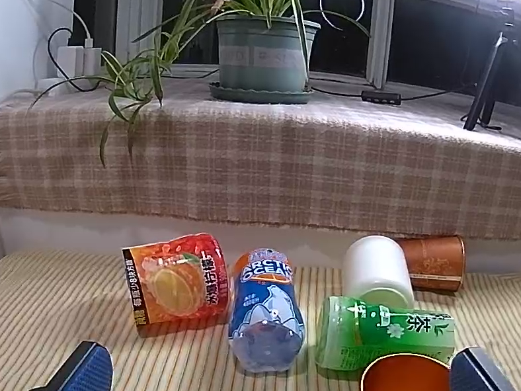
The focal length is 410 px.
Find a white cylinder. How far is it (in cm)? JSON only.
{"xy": [375, 271], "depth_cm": 39.0}
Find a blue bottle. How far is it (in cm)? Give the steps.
Location: (266, 320)
Edge pixels: (231, 311), (300, 311)
Span in pixels = 300 - 231 = 69 px
Physical span ≈ 5.8 cm
Distance = focal length × physical span / span in pixels = 410 × 5.8 / 69 = 34.5 cm
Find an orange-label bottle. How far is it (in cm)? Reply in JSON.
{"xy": [176, 290], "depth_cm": 36.1}
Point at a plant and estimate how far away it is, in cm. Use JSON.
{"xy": [266, 45], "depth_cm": 48.6}
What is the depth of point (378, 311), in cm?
33.7
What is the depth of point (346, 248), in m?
0.50
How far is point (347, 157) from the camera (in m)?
0.45
